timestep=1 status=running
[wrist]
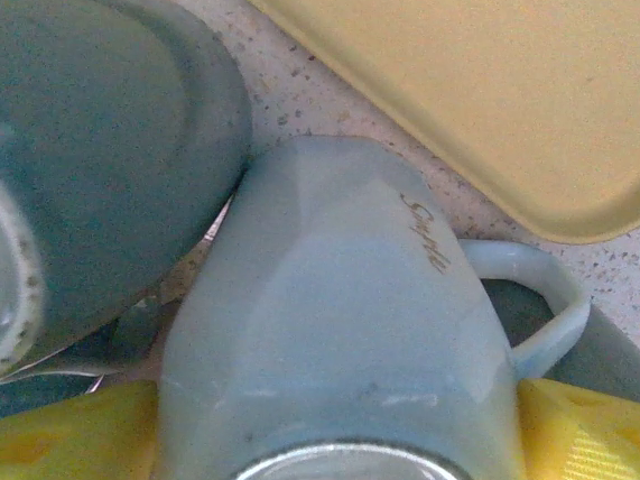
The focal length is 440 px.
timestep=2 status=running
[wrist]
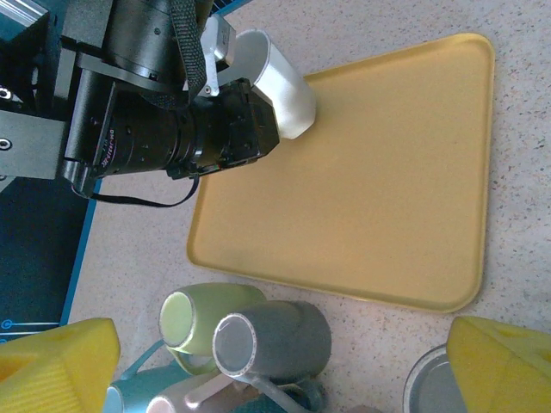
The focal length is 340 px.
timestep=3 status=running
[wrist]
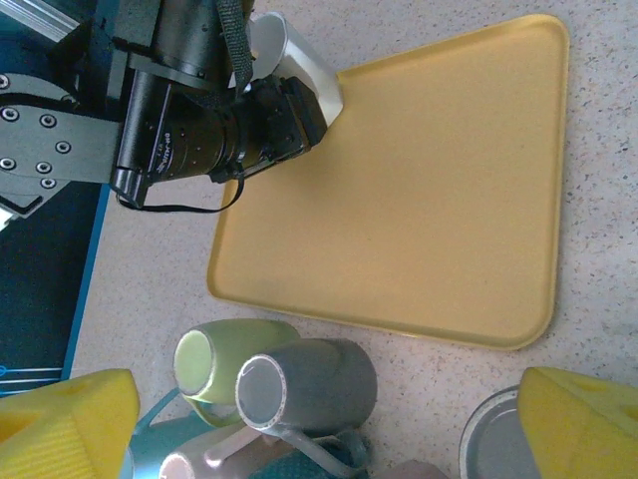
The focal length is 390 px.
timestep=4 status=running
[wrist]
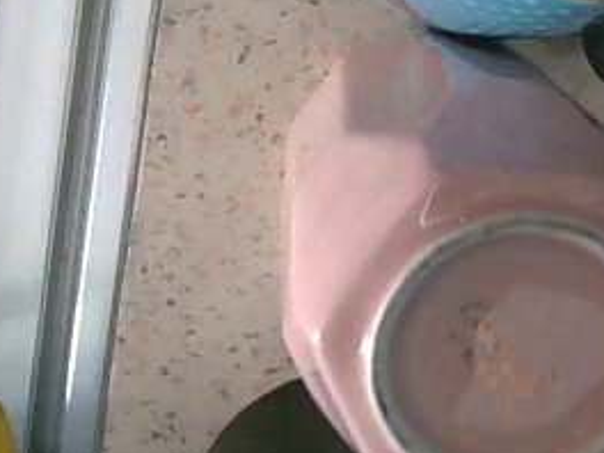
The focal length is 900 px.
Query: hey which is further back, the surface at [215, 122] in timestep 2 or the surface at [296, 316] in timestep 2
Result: The surface at [296, 316] in timestep 2 is further.
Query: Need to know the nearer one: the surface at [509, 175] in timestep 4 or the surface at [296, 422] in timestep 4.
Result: Closer: the surface at [509, 175] in timestep 4
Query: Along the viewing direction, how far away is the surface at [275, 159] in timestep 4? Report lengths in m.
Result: Looks like 0.245 m.
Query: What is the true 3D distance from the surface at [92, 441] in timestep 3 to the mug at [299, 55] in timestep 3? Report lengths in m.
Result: Straight line: 0.344 m.
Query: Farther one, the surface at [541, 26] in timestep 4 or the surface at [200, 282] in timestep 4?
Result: I'd go with the surface at [200, 282] in timestep 4.
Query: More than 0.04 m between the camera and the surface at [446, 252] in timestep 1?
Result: yes
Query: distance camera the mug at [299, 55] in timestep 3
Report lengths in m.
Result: It's about 0.349 m away.
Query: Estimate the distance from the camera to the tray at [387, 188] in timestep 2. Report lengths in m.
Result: It's about 0.343 m away.
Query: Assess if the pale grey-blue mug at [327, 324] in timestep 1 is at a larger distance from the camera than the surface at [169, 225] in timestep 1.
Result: no
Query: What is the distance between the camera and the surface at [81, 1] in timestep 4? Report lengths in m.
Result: Around 0.233 m.
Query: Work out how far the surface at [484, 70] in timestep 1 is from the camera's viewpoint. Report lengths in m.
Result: The depth is 0.141 m.
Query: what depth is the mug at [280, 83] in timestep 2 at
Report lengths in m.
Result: The depth is 0.343 m.
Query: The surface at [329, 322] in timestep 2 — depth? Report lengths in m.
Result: Around 0.348 m.
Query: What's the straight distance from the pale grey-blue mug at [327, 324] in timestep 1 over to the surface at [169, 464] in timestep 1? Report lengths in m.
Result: 0.034 m
